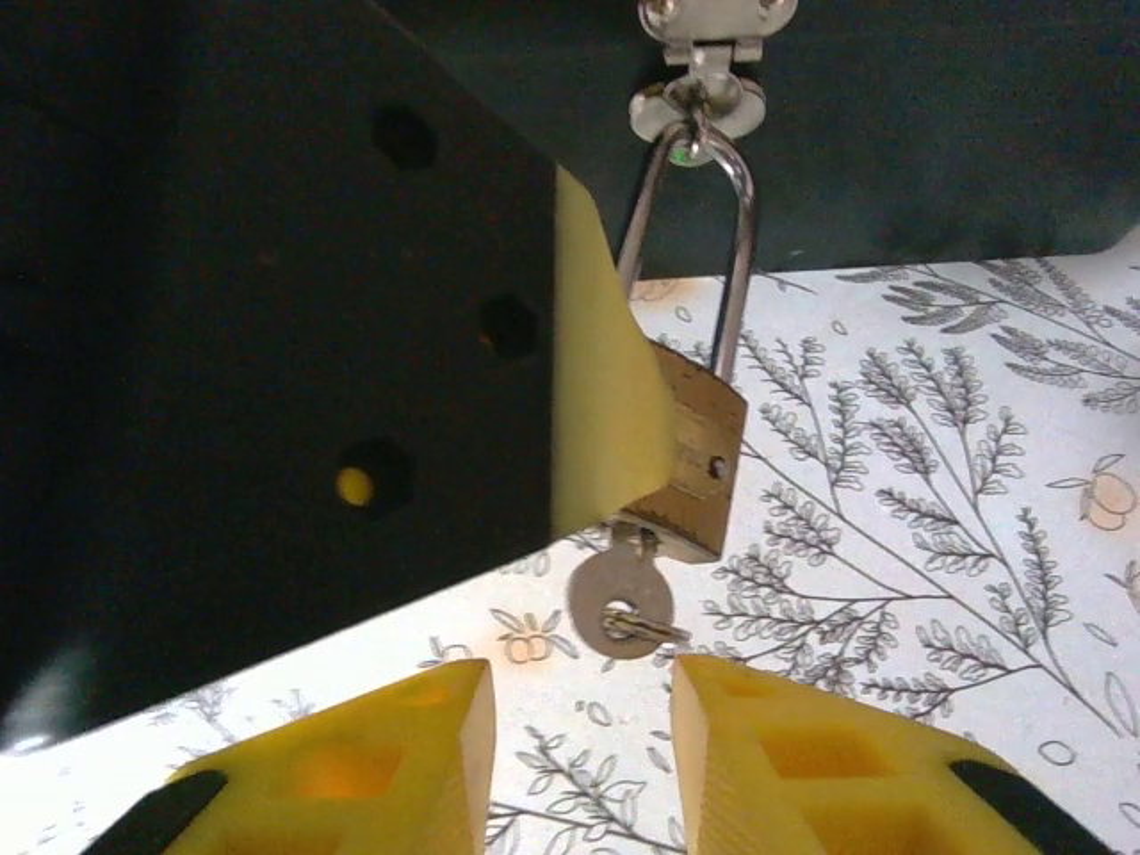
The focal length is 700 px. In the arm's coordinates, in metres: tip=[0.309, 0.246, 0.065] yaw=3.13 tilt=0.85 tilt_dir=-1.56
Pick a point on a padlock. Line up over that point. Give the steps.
Padlock: pixel (692, 455)
Going straight down, the gripper lands at: (589, 705)
Gap right in the picture ≈ 0.016 m
Gap up in the picture ≈ 0.030 m
Picture right, in the arm's axes = (cos(yaw), sin(yaw)) = (cos(3.13), sin(3.13)) = (-1.000, 0.012)
Picture up, in the arm's axes = (-sin(yaw), cos(yaw)) = (-0.012, -1.000)
Move = gap right * picture right + gap up * picture up = 0.016 * (-1.000, 0.012) + 0.030 * (-0.012, -1.000) = (-0.016, -0.030) m
New position = tip + move = (0.309, 0.246) + (-0.016, -0.030) = (0.293, 0.216) m
Length of the move = sqrt((-0.016)^2 + (-0.030)^2) = 0.034 m
Lined up already (within 0.02 m)? 0.034 >= 0.02, so no
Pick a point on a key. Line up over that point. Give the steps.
Key: pixel (617, 608)
Going straight down, the gripper lands at: (589, 705)
Gap right in the picture ≈ 0.005 m
Gap up in the picture ≈ 0.010 m
Picture right, in the arm's axes = (cos(yaw), sin(yaw)) = (cos(3.13), sin(3.13)) = (-1.000, 0.012)
Picture up, in the arm's axes = (-sin(yaw), cos(yaw)) = (-0.012, -1.000)
Move = gap right * picture right + gap up * picture up = 0.005 * (-1.000, 0.012) + 0.010 * (-0.012, -1.000) = (-0.005, -0.010) m
New position = tip + move = (0.309, 0.246) + (-0.005, -0.010) = (0.304, 0.236) m
Length of the move = sqrt((-0.005)^2 + (-0.010)^2) = 0.011 m
Lined up already (within 0.02 m)? 0.011 < 0.02, so yes
